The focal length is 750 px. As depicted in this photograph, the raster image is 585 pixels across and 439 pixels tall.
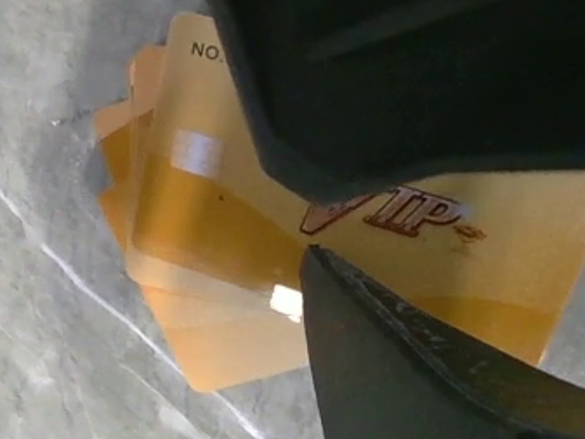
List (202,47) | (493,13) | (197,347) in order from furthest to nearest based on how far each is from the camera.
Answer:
(197,347), (202,47), (493,13)

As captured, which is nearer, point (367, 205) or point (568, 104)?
point (568, 104)

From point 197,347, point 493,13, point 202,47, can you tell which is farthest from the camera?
point 197,347

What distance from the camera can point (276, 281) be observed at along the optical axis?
0.163 meters

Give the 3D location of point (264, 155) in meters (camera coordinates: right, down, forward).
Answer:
(-0.004, -0.009, 0.107)

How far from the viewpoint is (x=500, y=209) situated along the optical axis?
0.149 metres

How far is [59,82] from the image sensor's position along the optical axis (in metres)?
0.161

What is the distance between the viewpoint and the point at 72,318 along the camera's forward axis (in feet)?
0.599

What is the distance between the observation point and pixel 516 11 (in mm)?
72

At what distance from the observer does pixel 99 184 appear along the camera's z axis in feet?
0.552

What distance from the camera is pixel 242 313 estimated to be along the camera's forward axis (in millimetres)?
169

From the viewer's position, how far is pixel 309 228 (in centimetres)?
15.5

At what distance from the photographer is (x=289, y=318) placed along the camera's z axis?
0.554 ft

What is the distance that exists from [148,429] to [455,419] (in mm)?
127

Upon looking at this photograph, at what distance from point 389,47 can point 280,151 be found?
2.7 cm

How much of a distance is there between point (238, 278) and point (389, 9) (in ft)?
0.316

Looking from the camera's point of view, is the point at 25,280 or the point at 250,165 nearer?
the point at 250,165

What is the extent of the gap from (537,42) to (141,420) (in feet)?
0.482

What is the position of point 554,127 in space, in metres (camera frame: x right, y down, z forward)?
(0.025, -0.009, 0.077)

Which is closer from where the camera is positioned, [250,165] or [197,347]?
[250,165]

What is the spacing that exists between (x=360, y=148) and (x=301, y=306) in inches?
2.54

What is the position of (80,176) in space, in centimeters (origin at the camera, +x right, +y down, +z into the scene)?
(-4.9, -1.0, 16.9)
